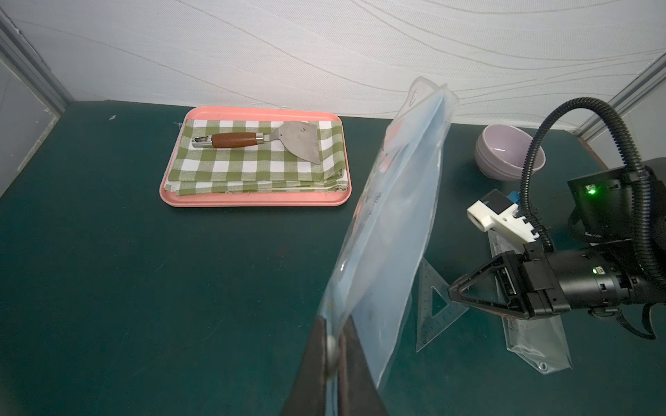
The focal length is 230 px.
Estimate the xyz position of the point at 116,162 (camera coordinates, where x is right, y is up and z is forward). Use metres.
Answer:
(-0.358, 0.060, 0.391)

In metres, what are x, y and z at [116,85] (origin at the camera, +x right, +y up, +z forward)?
(-0.407, 0.206, 0.445)

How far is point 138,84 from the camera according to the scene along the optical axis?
0.45m

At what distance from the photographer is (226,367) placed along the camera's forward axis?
0.27m

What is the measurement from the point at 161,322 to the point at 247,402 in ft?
0.44

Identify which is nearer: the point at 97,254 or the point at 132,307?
the point at 132,307

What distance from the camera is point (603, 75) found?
0.50 meters

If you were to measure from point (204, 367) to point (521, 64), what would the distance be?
28.15 inches

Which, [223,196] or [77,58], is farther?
[77,58]

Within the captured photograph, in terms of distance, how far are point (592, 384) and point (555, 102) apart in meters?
0.54

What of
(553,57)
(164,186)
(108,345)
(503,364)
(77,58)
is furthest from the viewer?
(553,57)

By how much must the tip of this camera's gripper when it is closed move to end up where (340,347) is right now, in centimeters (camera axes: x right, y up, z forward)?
(0.3, 0.6, -2.0)

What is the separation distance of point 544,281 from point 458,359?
0.14m

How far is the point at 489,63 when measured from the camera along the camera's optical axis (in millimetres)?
463

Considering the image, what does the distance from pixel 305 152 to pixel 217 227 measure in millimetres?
189

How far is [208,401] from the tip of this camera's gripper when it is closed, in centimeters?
25.1

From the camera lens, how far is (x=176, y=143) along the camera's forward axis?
40.8 centimetres

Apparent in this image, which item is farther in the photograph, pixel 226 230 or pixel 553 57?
pixel 553 57

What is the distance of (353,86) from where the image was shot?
482mm

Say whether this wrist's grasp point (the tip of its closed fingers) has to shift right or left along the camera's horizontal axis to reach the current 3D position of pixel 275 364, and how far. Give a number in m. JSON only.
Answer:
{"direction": "left", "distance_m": 0.063}

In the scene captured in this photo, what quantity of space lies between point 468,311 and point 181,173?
18.64 inches

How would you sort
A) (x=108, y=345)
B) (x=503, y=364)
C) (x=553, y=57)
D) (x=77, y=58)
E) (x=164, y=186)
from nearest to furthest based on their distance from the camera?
(x=108, y=345)
(x=503, y=364)
(x=164, y=186)
(x=77, y=58)
(x=553, y=57)

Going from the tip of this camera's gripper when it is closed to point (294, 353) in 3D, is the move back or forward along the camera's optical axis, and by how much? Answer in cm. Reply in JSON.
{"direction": "forward", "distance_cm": 18.4}

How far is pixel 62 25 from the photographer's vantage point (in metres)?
0.37

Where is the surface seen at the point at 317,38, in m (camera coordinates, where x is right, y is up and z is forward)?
(-0.020, 0.269, 0.411)

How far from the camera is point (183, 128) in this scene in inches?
16.88

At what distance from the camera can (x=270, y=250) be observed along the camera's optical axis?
34.2 cm
